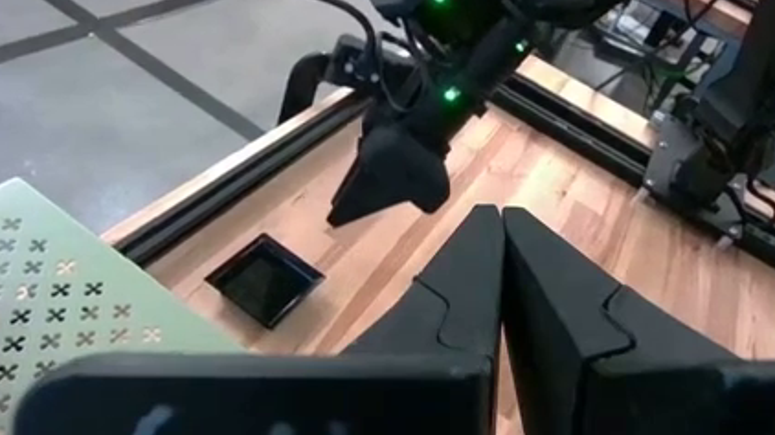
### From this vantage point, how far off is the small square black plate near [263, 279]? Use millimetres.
439 millimetres.

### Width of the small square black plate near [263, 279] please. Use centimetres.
5.5 centimetres.

